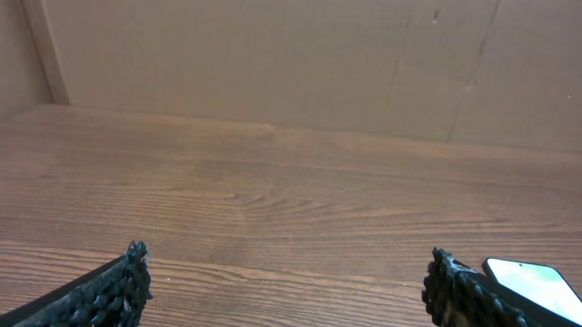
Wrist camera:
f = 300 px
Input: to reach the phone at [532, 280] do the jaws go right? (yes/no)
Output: yes
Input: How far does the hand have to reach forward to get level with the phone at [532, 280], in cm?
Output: 14.8 cm
